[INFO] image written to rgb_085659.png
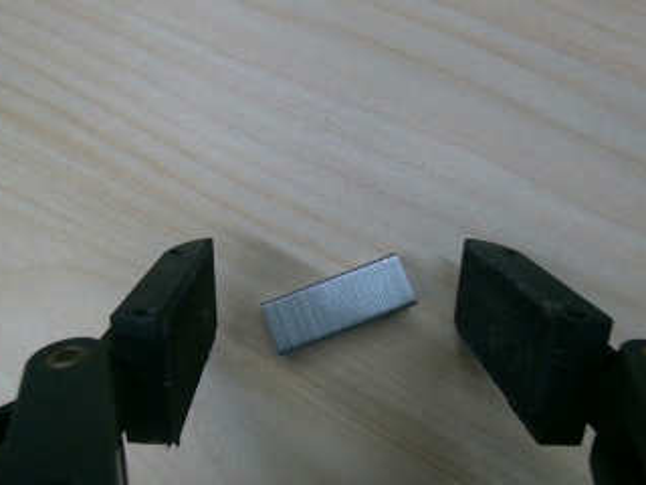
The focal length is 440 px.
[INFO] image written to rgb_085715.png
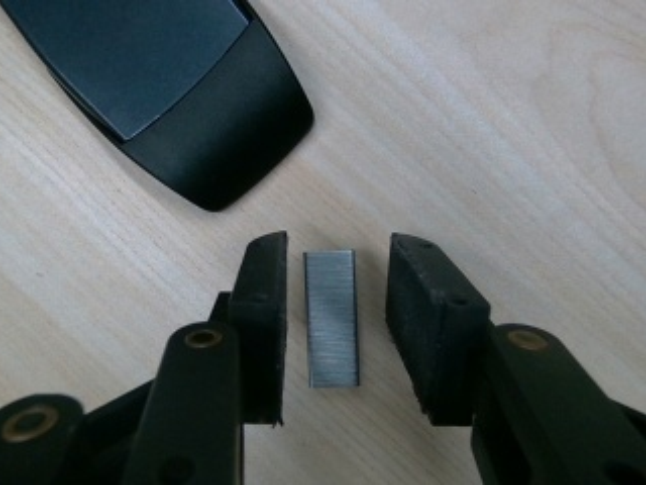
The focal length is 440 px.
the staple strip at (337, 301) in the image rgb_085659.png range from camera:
9.9 cm.
